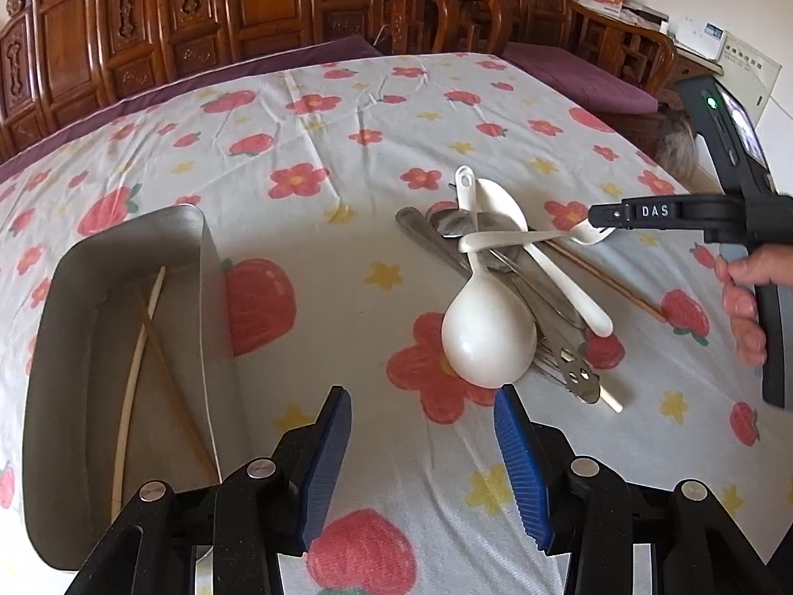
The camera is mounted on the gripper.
Looking through the camera, the pale chopstick seen at x=161, y=276 is about 224 mm away.
The width across the large white ladle seen at x=488, y=327 works out to 56 mm.
